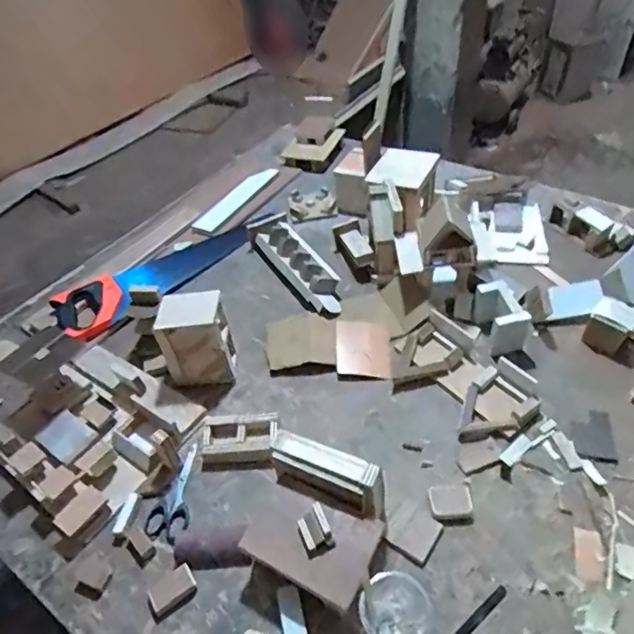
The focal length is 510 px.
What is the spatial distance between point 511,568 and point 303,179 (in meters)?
0.99

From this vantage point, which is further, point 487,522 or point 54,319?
point 54,319

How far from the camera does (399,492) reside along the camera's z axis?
70.6cm

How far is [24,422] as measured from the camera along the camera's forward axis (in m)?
0.85

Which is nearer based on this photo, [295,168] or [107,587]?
[107,587]

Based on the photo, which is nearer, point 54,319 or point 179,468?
point 179,468

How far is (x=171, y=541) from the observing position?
689 millimetres

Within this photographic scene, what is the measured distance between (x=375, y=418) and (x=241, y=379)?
0.24m

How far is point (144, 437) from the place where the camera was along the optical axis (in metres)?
0.80

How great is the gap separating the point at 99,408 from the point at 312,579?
466mm

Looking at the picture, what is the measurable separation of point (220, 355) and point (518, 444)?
0.48 metres

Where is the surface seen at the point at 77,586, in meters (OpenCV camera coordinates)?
(-0.309, 0.348, 0.662)

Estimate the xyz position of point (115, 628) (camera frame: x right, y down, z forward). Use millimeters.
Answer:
(-249, 383, 632)

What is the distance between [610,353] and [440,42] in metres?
1.30

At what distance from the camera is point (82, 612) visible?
63.8 cm

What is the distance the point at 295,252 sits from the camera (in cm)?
103.4

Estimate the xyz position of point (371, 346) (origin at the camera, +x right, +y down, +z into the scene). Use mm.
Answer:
(94, 51, 882)

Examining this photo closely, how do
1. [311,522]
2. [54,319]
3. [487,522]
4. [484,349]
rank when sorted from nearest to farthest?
[311,522] < [487,522] < [484,349] < [54,319]

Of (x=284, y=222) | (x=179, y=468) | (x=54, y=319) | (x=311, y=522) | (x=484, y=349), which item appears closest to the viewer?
(x=311, y=522)

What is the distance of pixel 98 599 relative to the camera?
0.65 metres

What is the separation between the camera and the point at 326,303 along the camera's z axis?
0.95m

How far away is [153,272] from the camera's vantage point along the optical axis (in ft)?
3.54

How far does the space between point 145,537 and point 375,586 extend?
1.090ft
